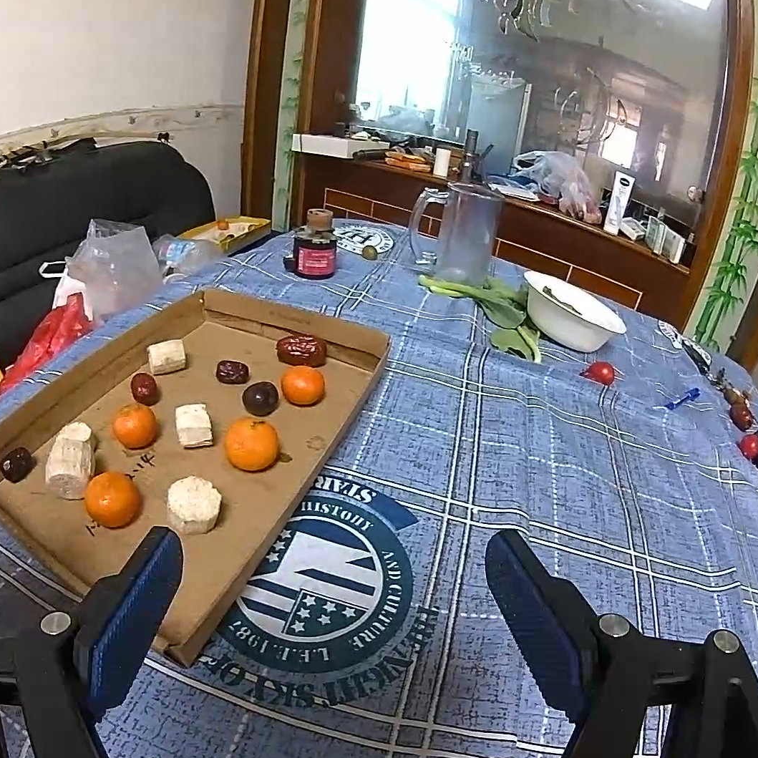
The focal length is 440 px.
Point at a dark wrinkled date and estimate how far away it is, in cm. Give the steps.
Location: (297, 348)
Edge pixels: (276, 350), (326, 350)
Size in pixels = 326 - 276 = 50 px
Actual size ≈ 4.4 cm
Depth = focal length * actual size / size in pixels = 440 * 4.4 / 50 = 38.7 cm
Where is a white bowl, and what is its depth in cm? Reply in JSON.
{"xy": [583, 336], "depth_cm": 45.9}
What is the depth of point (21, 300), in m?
0.867
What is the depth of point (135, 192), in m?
1.100
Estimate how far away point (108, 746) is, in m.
0.139
